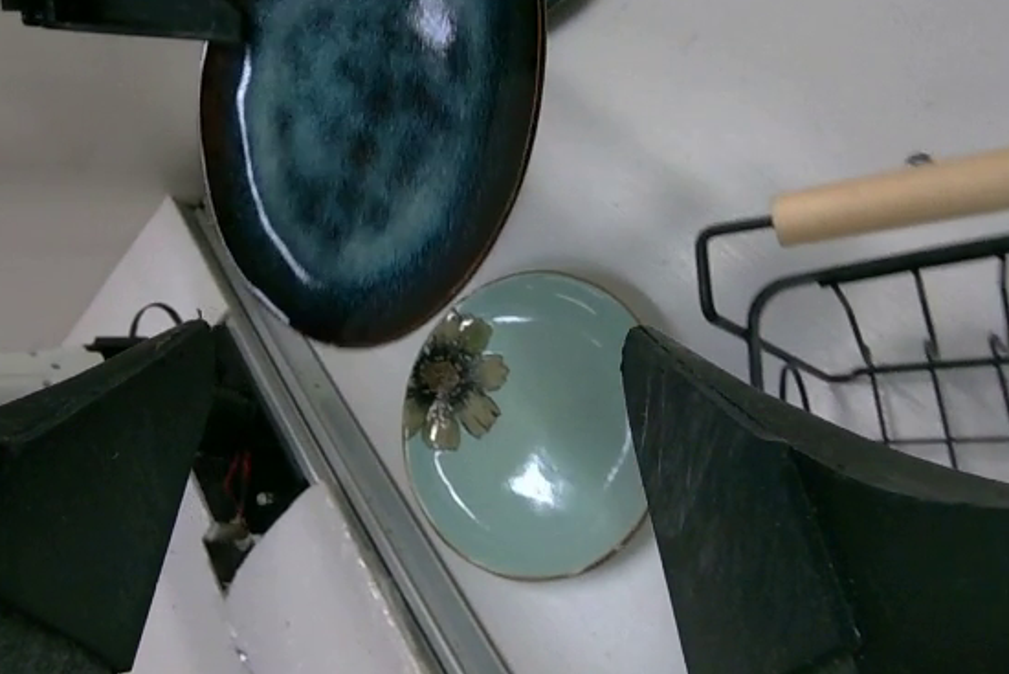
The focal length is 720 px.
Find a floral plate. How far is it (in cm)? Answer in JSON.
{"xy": [520, 452], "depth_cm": 48.3}
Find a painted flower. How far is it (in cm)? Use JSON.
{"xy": [454, 375], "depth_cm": 52.6}
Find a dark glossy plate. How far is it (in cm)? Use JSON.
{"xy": [367, 123], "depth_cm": 27.0}
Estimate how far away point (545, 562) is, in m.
0.44
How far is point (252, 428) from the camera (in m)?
0.63
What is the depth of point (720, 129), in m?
0.47
